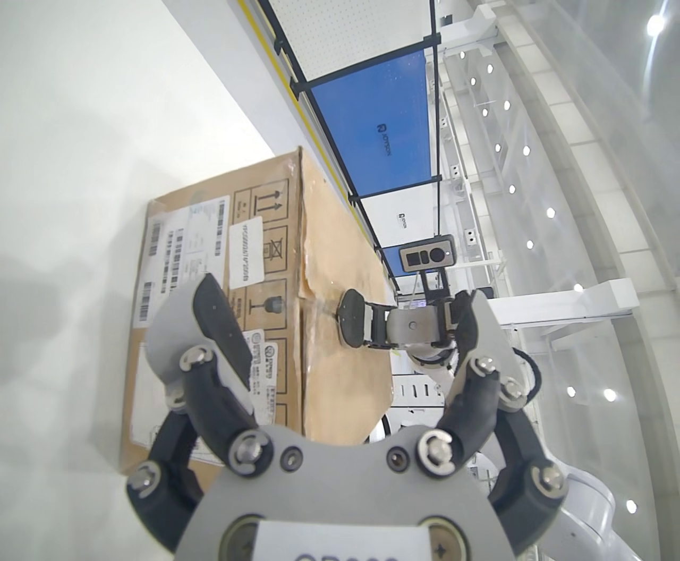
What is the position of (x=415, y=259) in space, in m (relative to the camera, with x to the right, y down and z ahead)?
(0.088, -0.026, 0.316)

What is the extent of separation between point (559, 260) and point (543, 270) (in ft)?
1.59

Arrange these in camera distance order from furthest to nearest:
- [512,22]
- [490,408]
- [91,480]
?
[512,22]
[91,480]
[490,408]

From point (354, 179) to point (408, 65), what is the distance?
1201 millimetres

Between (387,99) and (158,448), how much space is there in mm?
2585

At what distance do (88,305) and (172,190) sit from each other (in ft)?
0.46

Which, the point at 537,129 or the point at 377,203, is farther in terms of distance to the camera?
the point at 537,129

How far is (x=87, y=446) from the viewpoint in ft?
0.55

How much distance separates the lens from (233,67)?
1.34 meters

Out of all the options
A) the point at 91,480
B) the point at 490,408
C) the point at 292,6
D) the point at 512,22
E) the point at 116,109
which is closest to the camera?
the point at 490,408

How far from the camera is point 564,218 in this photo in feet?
15.39

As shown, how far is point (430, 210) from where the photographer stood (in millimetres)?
3349

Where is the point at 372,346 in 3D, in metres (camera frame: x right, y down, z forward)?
(0.030, 0.072, 0.280)

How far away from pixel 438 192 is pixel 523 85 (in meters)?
4.52

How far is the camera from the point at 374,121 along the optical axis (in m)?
2.25

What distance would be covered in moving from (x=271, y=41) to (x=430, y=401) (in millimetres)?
3480

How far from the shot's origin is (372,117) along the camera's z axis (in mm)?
2217

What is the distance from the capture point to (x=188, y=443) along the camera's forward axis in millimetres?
76

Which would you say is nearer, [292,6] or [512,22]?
[292,6]

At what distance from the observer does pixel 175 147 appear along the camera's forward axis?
27.0cm

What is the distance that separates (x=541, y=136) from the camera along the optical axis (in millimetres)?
4935

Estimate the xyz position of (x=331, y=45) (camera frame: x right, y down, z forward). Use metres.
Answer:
(-0.097, -1.675, 1.722)

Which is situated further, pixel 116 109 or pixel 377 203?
pixel 377 203
